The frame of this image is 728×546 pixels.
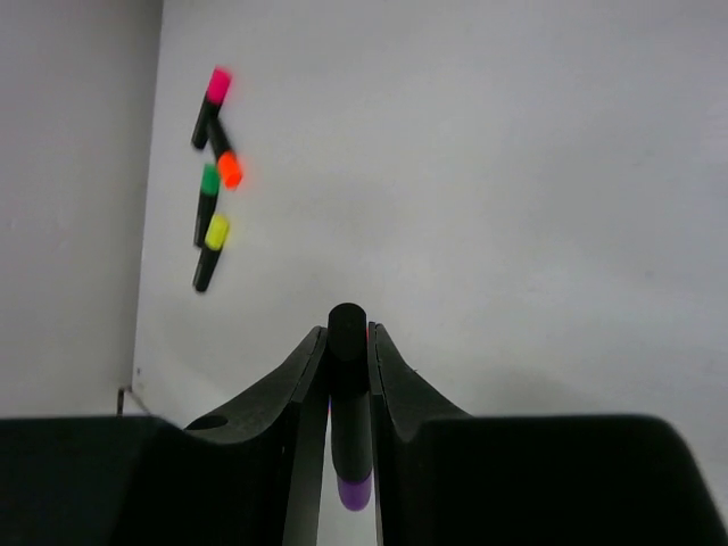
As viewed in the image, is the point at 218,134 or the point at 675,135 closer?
the point at 675,135

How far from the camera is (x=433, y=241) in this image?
30.9cm

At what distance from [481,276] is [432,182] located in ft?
0.248

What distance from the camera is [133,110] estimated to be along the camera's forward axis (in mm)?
743

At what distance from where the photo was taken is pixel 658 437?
3.2cm

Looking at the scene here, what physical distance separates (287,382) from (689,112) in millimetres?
221

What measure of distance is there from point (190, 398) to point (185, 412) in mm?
27

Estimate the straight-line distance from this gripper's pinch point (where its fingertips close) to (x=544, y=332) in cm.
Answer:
14.9

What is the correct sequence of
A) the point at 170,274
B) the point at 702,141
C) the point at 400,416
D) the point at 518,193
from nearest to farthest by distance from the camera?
the point at 400,416, the point at 702,141, the point at 518,193, the point at 170,274

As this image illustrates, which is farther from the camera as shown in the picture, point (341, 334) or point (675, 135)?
point (675, 135)

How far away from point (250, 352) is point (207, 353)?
0.349ft

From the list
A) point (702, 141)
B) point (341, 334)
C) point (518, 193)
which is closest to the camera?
point (341, 334)

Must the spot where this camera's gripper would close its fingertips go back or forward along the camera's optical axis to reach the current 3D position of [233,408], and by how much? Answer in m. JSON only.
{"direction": "back", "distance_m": 0.068}

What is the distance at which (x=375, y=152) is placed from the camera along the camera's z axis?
13.78 inches

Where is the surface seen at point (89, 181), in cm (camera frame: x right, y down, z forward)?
(-44.4, -15.2, 71.5)

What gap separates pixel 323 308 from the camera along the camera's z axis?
396 millimetres

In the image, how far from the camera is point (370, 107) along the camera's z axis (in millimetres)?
354

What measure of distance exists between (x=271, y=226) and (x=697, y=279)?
35.8cm

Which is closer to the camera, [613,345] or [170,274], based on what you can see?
[613,345]

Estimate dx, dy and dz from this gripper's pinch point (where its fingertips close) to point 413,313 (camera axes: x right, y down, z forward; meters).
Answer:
(0.039, 0.007, 0.173)

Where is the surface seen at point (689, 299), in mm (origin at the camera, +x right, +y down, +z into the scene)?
(149, 11, 204)

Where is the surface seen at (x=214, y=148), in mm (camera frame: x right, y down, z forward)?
(-176, -149, 520)

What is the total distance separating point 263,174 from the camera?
18.41 inches

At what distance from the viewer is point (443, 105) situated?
304 millimetres

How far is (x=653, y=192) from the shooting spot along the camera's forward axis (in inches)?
8.45

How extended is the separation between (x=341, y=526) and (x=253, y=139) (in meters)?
0.387

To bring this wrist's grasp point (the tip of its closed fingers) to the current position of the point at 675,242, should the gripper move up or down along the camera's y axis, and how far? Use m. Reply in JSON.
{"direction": "up", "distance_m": 0.035}
